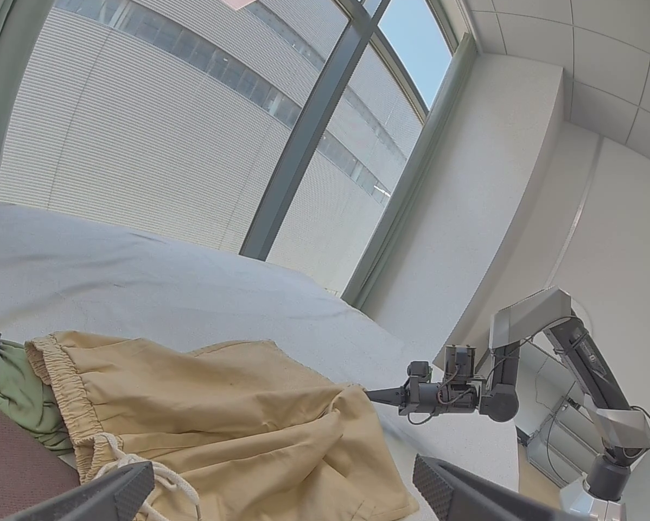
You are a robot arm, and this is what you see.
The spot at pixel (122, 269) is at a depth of 0.6 m.
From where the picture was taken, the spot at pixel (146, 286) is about 0.5 m away.
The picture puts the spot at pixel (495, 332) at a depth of 0.5 m.
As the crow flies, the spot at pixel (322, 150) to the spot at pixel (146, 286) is 1.4 m.
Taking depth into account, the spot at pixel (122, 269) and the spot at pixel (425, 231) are 2.0 m apart.
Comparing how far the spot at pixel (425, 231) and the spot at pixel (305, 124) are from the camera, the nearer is the spot at pixel (305, 124).
